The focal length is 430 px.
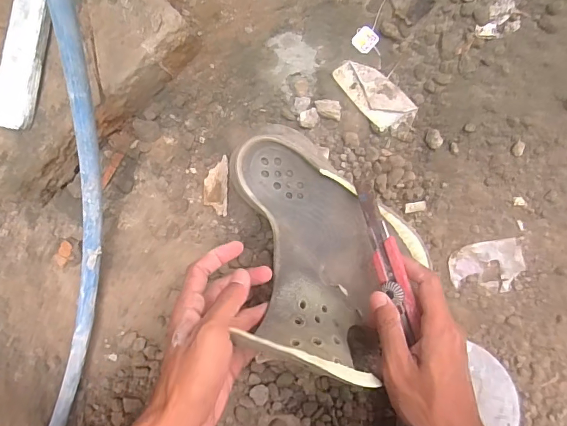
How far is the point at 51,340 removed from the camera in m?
0.506

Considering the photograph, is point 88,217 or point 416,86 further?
point 416,86

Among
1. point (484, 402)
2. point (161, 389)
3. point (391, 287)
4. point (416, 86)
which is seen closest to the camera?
point (161, 389)

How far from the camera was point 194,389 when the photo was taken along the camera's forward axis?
0.307 meters

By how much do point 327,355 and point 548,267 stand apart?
0.904ft

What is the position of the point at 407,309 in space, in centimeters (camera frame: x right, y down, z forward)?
(11.3, 8.9, 39.1)

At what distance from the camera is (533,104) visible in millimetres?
472

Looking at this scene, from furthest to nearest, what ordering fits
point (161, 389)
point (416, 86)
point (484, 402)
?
1. point (416, 86)
2. point (484, 402)
3. point (161, 389)

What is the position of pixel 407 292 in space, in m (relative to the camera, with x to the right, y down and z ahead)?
(0.112, 0.072, 0.389)

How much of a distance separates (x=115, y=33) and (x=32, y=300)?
31.9cm

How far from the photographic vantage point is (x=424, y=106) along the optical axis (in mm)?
476

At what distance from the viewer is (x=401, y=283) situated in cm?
38.9

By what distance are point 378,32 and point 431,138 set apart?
0.130 m

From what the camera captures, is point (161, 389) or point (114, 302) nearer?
point (161, 389)

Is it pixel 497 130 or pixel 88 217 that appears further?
pixel 497 130

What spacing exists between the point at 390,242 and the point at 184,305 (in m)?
0.191

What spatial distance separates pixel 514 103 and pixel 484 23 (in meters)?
0.095

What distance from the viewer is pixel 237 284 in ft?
1.174

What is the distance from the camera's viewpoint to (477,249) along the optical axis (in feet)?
1.556

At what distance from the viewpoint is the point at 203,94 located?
47.7cm

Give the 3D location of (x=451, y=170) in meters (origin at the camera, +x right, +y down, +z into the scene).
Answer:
(0.186, -0.047, 0.473)

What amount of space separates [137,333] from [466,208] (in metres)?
0.406

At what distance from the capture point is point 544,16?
0.468 m
